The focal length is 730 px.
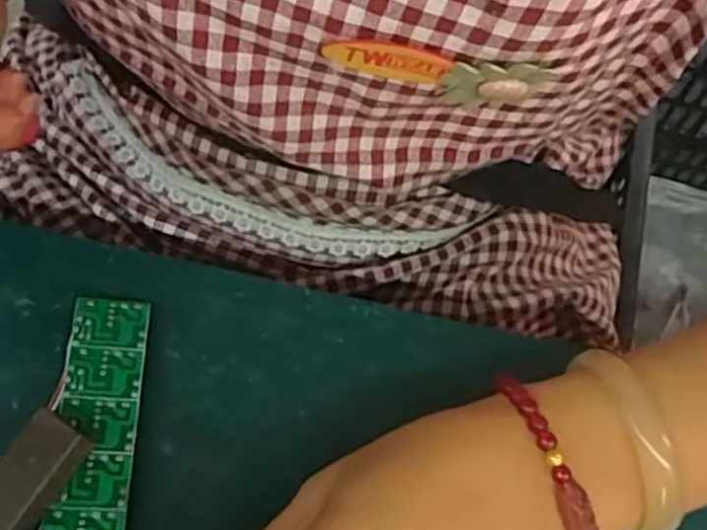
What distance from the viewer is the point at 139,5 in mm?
230

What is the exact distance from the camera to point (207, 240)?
39.0 cm

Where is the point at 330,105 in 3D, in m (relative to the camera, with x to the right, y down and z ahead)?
(-0.009, -0.059, 0.266)

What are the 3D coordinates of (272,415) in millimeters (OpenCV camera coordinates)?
(-32, 57, 276)

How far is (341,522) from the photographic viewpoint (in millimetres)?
204

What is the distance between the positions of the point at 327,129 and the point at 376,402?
0.105m

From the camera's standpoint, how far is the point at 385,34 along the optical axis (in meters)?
0.219

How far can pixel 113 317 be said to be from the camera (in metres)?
0.275

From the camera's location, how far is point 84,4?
0.263m

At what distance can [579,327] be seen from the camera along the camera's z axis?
0.446 metres

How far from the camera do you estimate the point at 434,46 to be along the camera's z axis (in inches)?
8.63

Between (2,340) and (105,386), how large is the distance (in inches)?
2.10

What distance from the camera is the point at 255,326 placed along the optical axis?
29.0 centimetres

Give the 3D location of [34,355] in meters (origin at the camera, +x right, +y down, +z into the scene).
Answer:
(-0.126, 0.035, 0.281)
